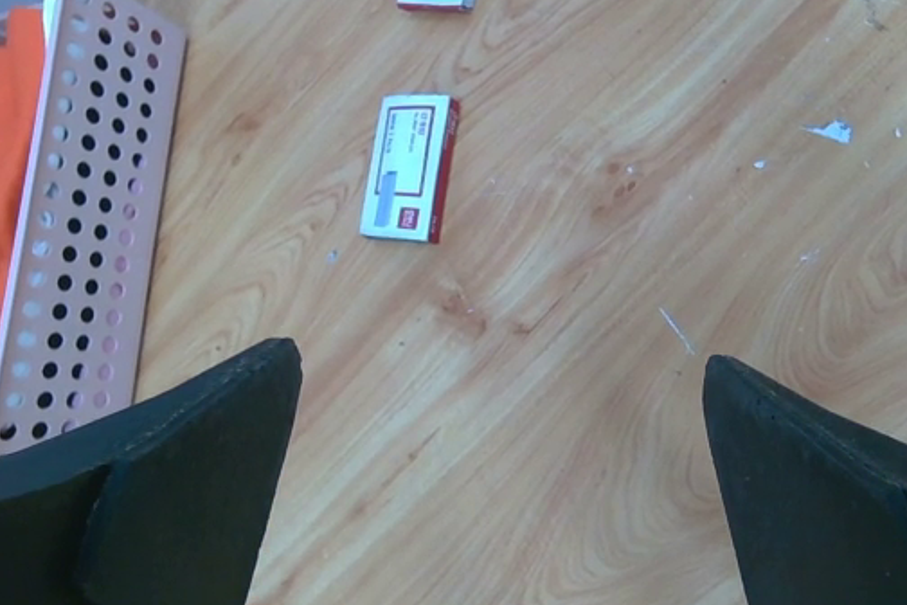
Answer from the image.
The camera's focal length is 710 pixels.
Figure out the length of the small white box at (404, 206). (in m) 0.068 m.
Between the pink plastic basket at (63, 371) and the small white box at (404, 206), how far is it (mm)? 200 mm.
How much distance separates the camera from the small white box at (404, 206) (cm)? 32.4 cm.
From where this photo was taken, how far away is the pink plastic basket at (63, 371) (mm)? 357 mm.
